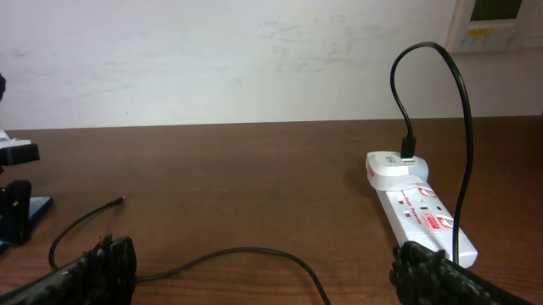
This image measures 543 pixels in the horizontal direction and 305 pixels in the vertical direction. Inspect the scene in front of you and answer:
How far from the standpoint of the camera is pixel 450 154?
18.57 inches

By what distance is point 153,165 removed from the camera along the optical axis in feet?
1.598

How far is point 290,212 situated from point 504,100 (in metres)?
0.556

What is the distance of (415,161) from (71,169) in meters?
0.558

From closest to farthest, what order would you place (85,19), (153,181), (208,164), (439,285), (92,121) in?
(439,285) < (153,181) < (208,164) < (85,19) < (92,121)

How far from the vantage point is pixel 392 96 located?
588mm

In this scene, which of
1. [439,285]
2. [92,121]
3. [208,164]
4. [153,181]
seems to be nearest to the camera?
[439,285]

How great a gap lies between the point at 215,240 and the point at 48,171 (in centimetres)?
37.3

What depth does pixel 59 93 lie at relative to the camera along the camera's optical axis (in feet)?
2.031

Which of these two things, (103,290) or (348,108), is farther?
(348,108)

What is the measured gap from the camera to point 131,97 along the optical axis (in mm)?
617

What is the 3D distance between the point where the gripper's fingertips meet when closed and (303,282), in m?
0.206

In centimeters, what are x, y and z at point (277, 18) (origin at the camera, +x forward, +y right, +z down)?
(52.3, 1.5, -25.4)

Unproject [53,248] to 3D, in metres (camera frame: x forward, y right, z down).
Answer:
(0.326, -0.257, 0.116)

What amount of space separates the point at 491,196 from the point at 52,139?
2.721 ft

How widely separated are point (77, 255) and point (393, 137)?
537mm

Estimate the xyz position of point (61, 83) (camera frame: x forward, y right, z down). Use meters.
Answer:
(0.608, -0.463, -0.152)

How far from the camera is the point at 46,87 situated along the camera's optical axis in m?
0.614

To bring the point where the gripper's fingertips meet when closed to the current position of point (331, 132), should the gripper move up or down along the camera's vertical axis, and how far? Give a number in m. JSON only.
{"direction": "up", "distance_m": 0.074}

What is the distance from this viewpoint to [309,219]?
0.350 m

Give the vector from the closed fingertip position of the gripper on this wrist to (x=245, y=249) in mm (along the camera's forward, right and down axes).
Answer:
(217, -26, 76)

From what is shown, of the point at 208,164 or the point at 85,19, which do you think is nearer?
the point at 208,164

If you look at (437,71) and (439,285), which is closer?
(439,285)

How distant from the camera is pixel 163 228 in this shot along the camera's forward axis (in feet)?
1.144

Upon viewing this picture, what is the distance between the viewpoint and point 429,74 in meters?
0.564

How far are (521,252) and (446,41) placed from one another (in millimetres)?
407

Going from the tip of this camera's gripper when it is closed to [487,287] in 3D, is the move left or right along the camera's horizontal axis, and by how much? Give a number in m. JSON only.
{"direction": "right", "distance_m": 0.050}
